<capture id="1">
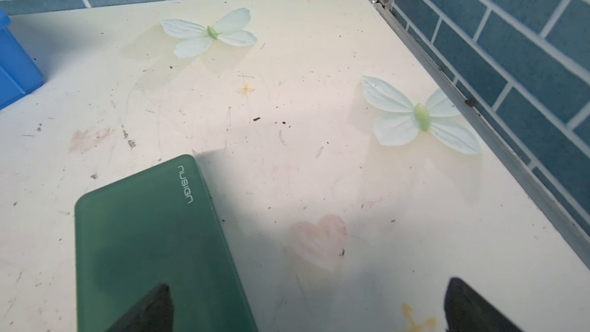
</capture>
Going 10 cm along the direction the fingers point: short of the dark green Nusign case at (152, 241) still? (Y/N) N.
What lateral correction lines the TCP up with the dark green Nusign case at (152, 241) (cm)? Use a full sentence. Measured left/right from the fingertips, the dark green Nusign case at (152, 241) sits 8.5 cm left.
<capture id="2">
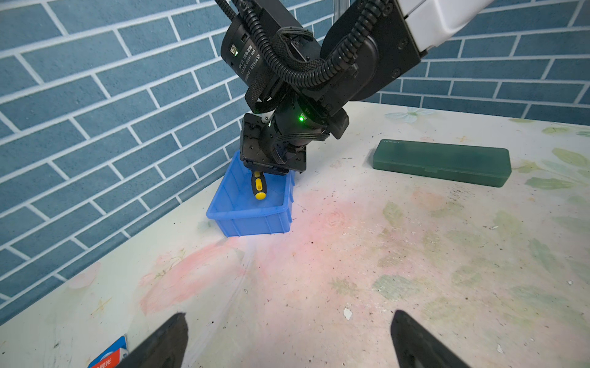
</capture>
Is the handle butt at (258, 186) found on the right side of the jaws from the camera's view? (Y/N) N.
